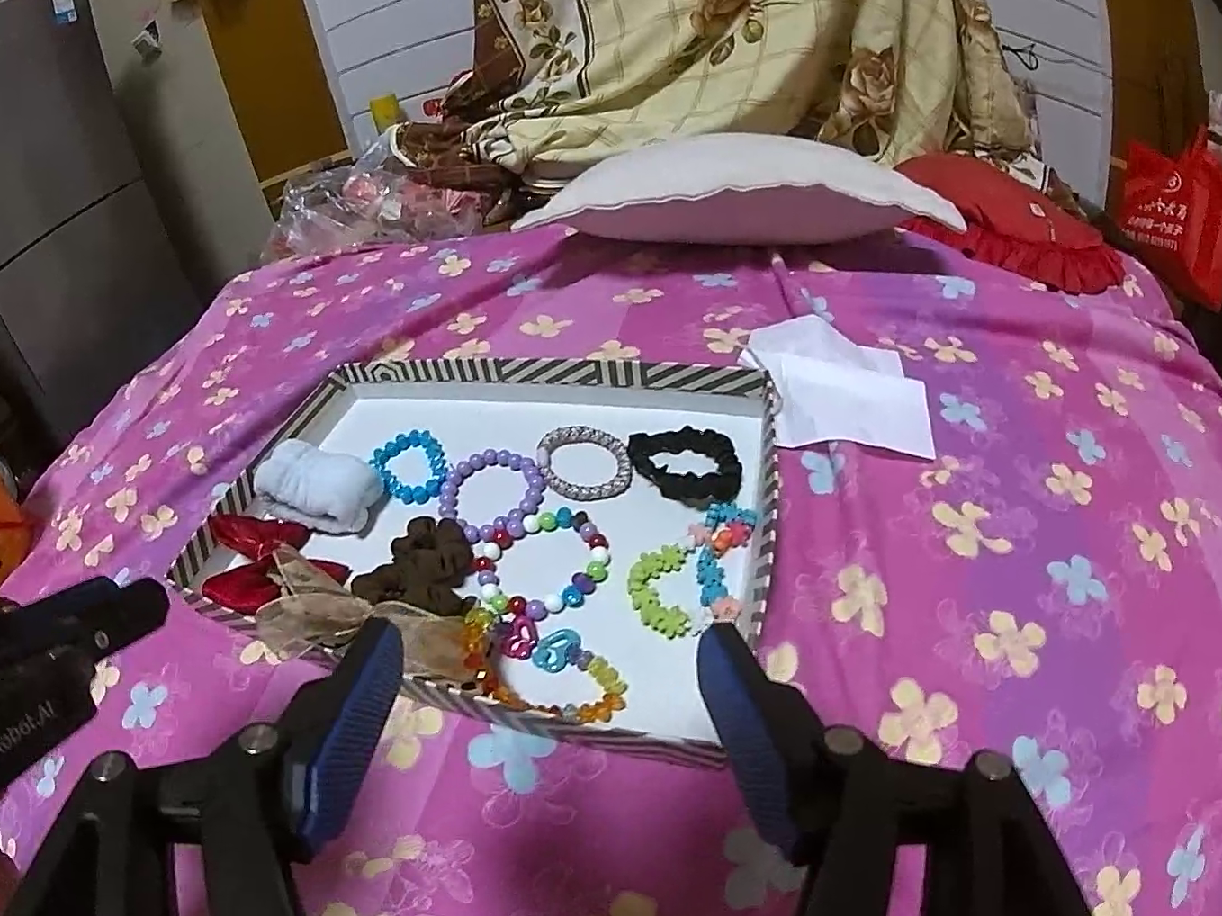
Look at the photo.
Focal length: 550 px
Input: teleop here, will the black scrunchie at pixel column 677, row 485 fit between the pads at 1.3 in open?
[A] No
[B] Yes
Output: A
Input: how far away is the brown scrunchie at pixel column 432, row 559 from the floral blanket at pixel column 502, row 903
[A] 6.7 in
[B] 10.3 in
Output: A
